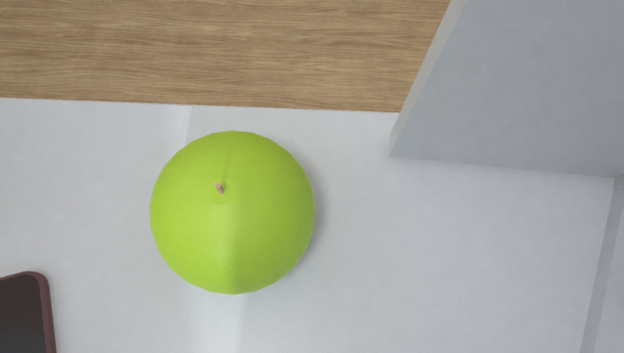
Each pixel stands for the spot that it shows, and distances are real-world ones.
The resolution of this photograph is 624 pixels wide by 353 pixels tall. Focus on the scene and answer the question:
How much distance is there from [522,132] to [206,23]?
3.087ft

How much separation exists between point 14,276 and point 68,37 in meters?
0.94

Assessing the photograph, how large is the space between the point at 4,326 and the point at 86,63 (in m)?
0.89

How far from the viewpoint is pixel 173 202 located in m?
0.21

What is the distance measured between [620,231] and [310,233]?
18.1cm

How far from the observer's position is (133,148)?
290 mm

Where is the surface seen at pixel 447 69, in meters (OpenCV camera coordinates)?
(0.055, -0.044, 0.188)

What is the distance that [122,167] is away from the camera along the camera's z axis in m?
0.29

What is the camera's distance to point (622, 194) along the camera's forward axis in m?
0.28

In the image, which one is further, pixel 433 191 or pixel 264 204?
pixel 433 191

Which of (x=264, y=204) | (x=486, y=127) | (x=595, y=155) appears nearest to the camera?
(x=264, y=204)

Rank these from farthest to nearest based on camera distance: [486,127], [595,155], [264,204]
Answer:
1. [595,155]
2. [486,127]
3. [264,204]

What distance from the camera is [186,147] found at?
22.4 centimetres

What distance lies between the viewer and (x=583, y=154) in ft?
0.84

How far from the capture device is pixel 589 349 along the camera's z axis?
250 mm

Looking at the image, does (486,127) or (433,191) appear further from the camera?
(433,191)

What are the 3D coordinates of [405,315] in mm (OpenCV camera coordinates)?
(53, 79, 262)

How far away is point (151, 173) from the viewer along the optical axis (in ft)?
0.94

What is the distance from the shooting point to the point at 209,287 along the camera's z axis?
217mm

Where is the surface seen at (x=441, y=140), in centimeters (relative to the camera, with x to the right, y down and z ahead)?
(7.2, -2.0, 25.6)

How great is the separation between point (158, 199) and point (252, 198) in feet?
0.15

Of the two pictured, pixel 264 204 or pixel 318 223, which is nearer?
pixel 264 204

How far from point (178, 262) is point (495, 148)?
18.0 cm
